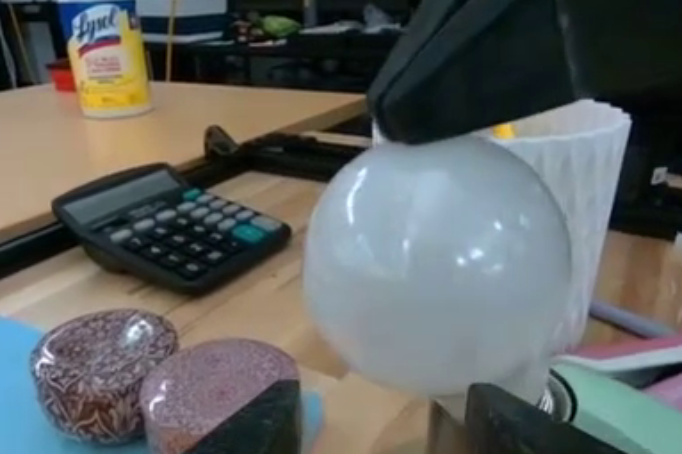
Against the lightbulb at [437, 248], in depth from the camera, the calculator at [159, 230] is farther.
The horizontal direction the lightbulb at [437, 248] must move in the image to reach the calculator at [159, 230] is left.
